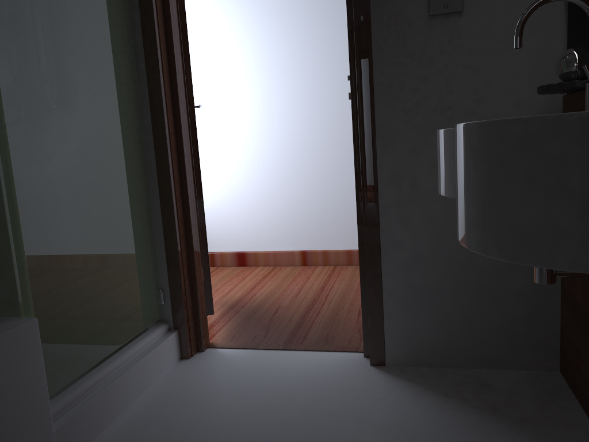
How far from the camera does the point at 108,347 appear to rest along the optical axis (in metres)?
1.75

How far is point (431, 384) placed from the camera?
1.77m

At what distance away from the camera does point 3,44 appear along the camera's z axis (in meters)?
1.34

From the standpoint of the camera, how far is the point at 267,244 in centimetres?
365

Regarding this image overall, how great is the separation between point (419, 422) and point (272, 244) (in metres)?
2.22

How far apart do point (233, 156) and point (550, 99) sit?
2.32m

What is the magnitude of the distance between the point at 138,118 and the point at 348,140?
1.73 metres

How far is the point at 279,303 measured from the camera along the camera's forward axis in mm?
2793

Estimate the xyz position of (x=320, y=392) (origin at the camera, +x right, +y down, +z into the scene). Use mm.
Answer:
(89, 595, 1767)

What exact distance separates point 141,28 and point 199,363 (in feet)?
4.39

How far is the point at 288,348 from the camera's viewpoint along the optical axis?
2160mm

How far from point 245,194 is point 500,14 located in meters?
2.27

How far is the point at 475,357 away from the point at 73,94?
5.39 ft

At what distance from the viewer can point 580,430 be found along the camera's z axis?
56.9 inches

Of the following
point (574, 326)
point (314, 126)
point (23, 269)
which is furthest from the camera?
point (314, 126)

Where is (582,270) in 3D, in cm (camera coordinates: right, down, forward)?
(30, 5, 53)

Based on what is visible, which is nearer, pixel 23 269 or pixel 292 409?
pixel 23 269

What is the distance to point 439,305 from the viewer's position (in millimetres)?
1857

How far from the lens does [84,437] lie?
1.52 metres

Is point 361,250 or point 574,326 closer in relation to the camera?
point 574,326

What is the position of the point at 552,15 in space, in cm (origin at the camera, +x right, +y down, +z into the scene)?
(82, -66, 163)

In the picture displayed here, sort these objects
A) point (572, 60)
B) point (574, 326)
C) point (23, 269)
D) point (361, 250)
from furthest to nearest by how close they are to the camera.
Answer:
point (361, 250), point (574, 326), point (572, 60), point (23, 269)

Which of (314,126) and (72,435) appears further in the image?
(314,126)
